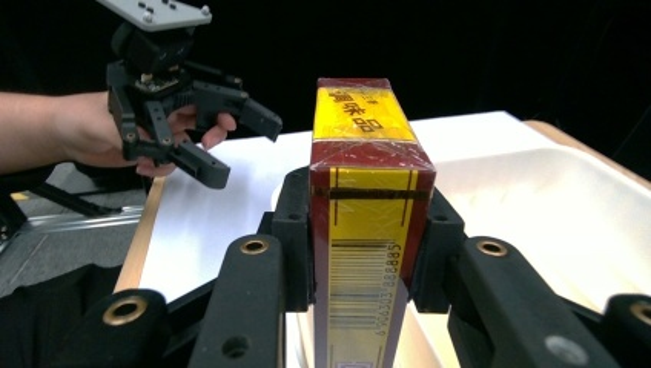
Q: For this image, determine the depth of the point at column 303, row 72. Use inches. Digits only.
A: 39.3
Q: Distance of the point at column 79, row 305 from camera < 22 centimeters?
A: nope
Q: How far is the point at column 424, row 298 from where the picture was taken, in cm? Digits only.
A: 8.4
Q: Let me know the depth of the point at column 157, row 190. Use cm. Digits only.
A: 36.7
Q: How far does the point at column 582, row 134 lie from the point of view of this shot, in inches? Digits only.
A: 47.4
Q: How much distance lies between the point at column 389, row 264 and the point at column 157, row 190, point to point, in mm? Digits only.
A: 348
